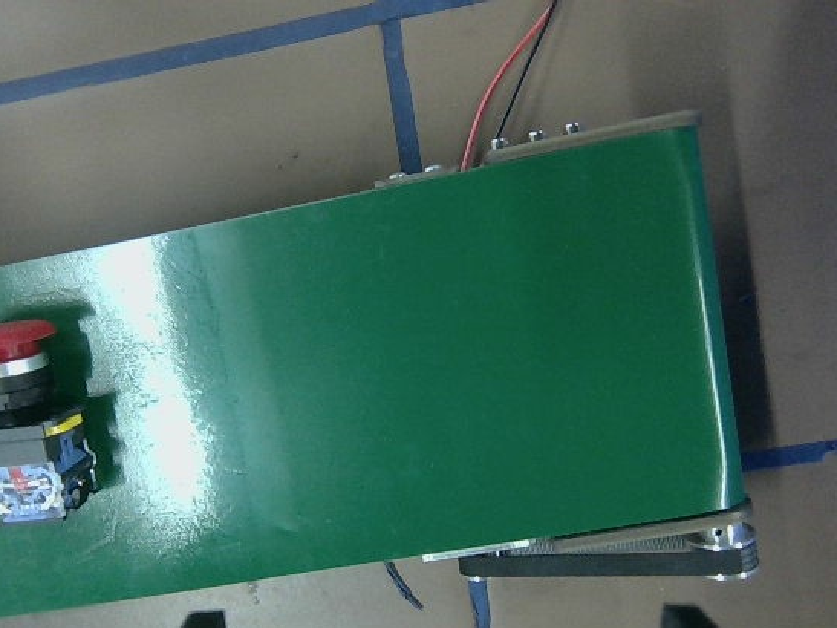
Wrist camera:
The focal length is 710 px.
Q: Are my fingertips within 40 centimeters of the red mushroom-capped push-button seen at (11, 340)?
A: Yes.
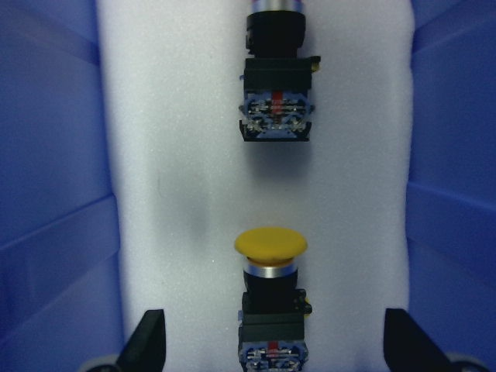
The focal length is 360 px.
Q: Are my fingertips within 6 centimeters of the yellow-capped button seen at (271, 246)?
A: Yes.
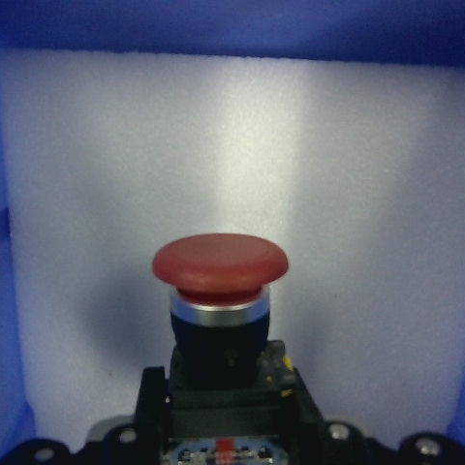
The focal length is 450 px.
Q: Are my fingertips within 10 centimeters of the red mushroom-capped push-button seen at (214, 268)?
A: Yes.
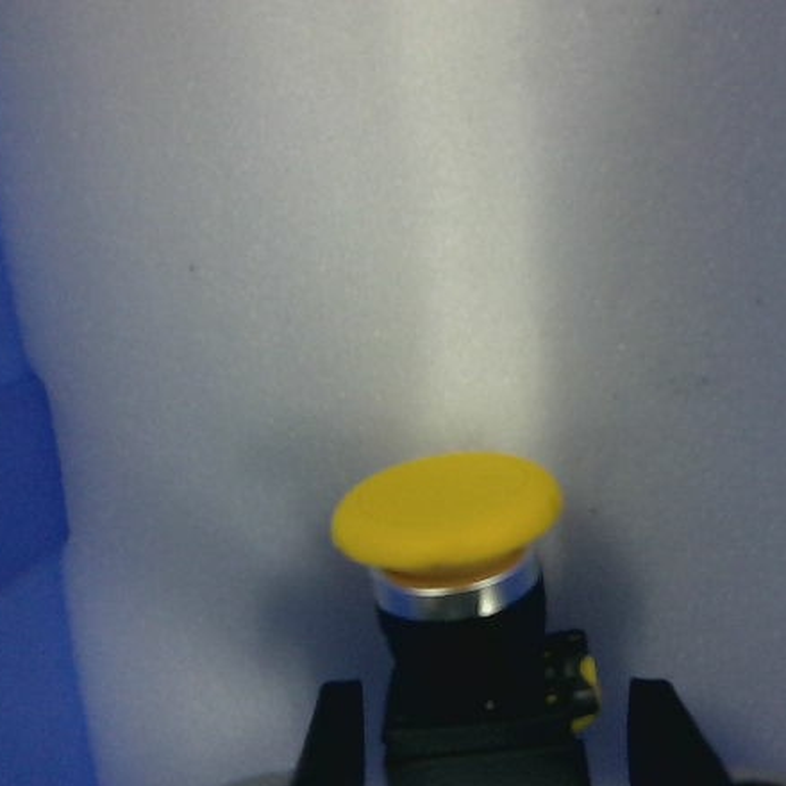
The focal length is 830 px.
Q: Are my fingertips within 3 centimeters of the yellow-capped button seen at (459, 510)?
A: No.
